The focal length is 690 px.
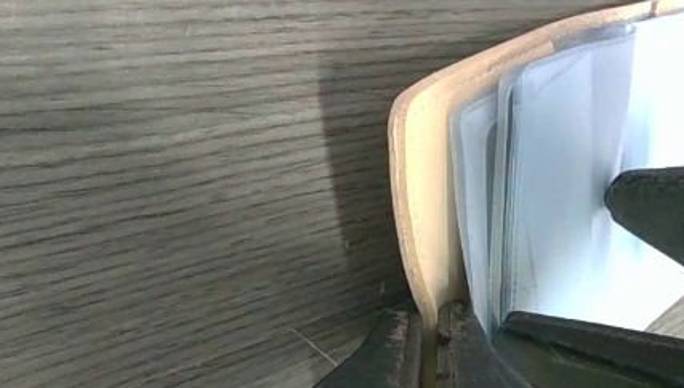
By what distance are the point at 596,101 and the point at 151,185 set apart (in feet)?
0.345

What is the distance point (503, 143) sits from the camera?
141 mm

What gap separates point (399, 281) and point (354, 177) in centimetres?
2.8

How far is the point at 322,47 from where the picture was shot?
121 millimetres

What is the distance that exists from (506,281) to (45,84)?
9.6 cm

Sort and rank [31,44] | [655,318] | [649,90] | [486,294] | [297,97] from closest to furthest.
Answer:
[31,44] < [297,97] < [486,294] < [649,90] < [655,318]

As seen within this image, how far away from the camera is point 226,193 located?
0.117 meters

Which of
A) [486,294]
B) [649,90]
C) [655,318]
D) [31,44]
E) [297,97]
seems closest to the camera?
[31,44]

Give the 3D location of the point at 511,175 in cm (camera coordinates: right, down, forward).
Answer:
(3.6, -0.4, 14.4)

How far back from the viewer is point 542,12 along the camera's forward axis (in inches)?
5.95

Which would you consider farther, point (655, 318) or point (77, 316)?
point (655, 318)

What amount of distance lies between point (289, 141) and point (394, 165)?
0.019 meters

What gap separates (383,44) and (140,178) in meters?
0.050

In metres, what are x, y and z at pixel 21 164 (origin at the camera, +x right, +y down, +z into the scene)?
(-0.042, -0.004, 0.098)

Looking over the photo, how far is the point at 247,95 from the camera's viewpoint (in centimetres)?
11.5

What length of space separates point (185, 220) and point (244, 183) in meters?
0.012

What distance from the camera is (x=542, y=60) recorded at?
0.145m

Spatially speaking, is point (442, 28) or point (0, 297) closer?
point (0, 297)

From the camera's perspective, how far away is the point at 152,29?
104 millimetres

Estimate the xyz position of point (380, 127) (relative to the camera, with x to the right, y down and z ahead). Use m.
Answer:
(0.008, -0.013, 0.133)

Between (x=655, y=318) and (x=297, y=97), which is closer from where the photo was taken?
(x=297, y=97)

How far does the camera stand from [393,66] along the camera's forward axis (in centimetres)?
13.1

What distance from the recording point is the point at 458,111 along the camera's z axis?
0.131 m
